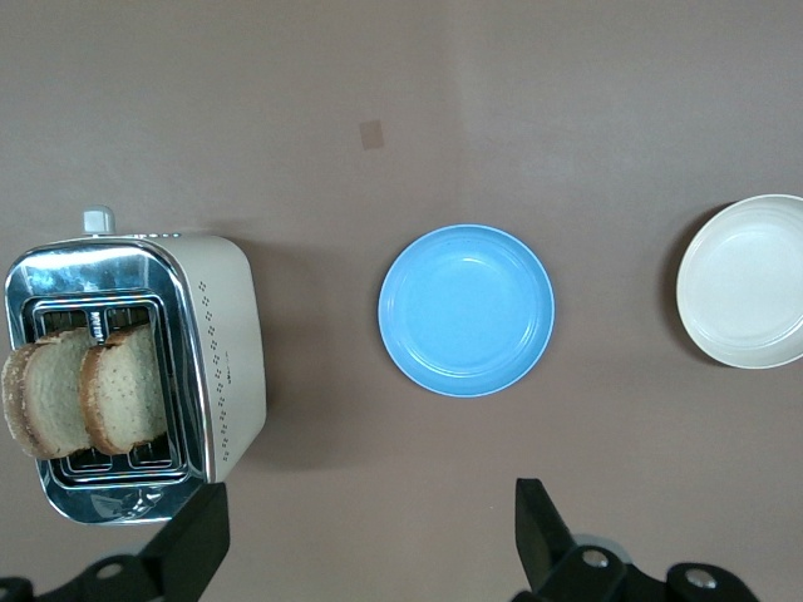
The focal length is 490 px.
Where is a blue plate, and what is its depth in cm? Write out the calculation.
Pixel: (467, 310)
Endpoints: (378, 311), (555, 311)
Apparent span = 555 − 378 = 177 px
Actual span ≈ 20.1 cm
Distance from the camera = focal length × actual span / apparent span = 490 × 20.1 / 177 = 55.6 cm
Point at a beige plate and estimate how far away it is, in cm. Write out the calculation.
Pixel: (747, 282)
Endpoints: (739, 201), (739, 368)
Apparent span = 368 − 201 = 167 px
Actual span ≈ 19.1 cm
Distance from the camera = focal length × actual span / apparent span = 490 × 19.1 / 167 = 56.0 cm
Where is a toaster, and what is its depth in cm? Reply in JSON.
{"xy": [215, 353], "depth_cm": 43.4}
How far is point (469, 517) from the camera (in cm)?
61.7
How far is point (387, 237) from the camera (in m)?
0.562
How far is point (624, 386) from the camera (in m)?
0.587
